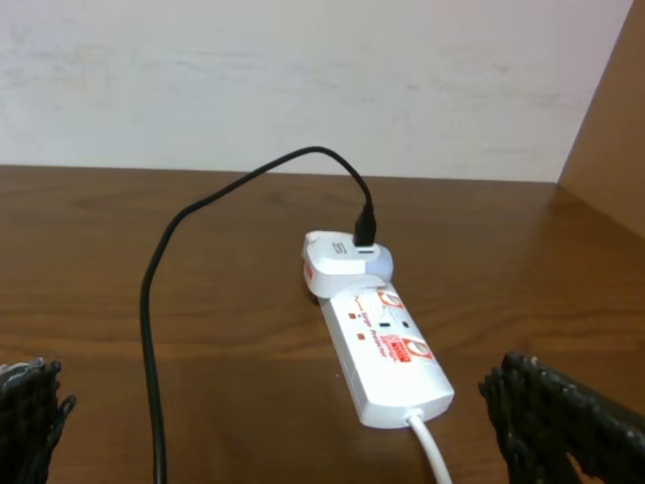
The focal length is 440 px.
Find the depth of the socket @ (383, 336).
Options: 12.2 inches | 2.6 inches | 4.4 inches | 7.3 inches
12.2 inches
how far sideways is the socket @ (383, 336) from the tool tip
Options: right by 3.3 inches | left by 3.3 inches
right by 3.3 inches
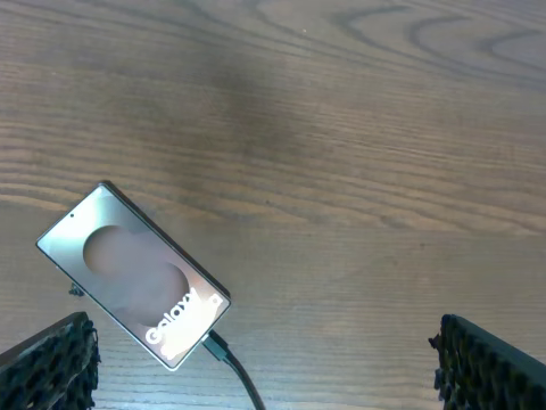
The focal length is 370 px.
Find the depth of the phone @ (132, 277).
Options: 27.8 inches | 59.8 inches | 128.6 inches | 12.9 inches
12.9 inches
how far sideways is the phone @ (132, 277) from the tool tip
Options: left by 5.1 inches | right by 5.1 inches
left by 5.1 inches
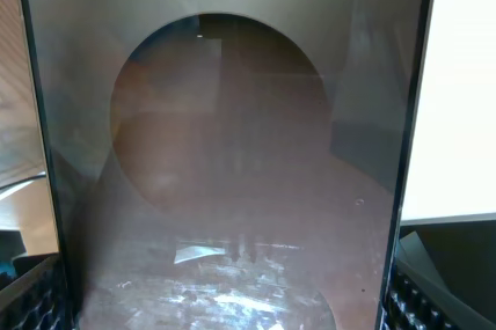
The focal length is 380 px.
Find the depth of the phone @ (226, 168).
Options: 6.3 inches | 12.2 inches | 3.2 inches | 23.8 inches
3.2 inches
